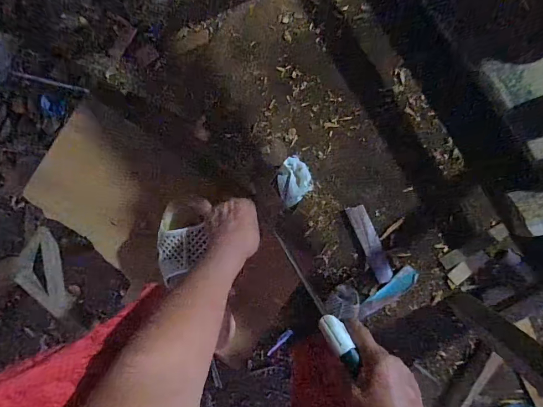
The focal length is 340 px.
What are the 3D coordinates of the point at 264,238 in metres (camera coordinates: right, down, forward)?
(-0.021, 0.105, 1.045)

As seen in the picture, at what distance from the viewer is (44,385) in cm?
24.1

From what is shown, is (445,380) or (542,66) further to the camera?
(445,380)

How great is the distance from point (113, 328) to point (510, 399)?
3.696 feet

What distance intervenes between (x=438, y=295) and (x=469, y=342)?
0.16 m

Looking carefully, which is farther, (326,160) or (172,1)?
(172,1)

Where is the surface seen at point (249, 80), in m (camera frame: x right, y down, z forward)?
(-0.063, -0.367, 1.021)

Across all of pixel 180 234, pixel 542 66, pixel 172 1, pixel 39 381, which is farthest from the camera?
pixel 172 1

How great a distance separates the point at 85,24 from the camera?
1.15 meters

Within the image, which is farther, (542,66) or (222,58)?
(222,58)

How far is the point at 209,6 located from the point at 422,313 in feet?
3.68

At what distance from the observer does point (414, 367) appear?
1017mm

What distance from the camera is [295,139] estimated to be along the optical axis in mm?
1001

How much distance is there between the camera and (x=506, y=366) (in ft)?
3.15

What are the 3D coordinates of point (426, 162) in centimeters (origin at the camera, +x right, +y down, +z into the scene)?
(43.4, -11.6, 94.8)

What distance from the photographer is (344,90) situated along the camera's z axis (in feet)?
3.23

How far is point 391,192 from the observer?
0.97 metres

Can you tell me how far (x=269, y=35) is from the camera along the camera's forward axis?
3.301 feet

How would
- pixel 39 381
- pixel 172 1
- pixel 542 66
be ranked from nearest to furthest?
pixel 39 381, pixel 542 66, pixel 172 1

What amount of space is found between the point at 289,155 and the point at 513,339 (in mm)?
776

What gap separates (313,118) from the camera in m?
1.00

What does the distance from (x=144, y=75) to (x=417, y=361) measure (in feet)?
4.01

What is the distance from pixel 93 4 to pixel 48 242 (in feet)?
2.95
